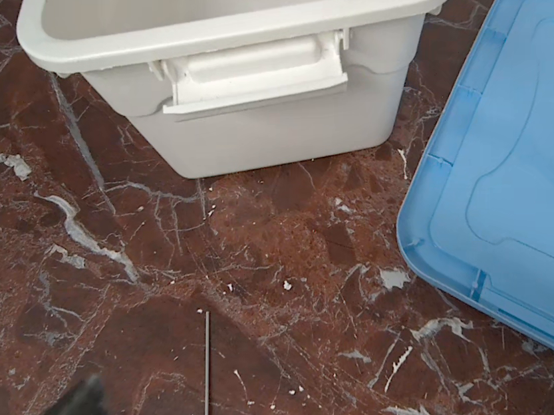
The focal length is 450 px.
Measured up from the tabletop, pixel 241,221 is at 0 cm.
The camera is 33 cm above the tabletop.
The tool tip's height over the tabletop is 22 cm.
